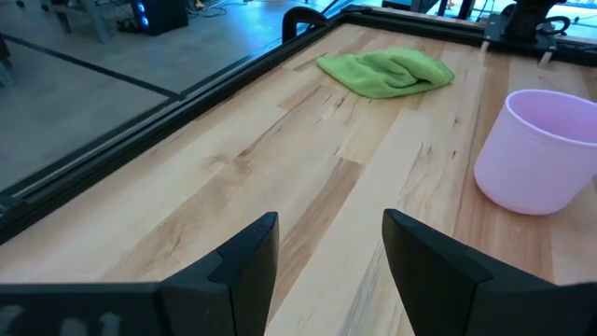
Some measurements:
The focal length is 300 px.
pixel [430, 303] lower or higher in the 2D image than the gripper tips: lower
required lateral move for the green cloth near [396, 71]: right
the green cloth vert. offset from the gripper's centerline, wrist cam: up: 4.2 centimetres
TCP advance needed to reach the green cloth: 35.5 centimetres
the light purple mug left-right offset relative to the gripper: right: 17.9 centimetres
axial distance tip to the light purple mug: 13.4 centimetres
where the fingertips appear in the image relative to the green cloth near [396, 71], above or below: below
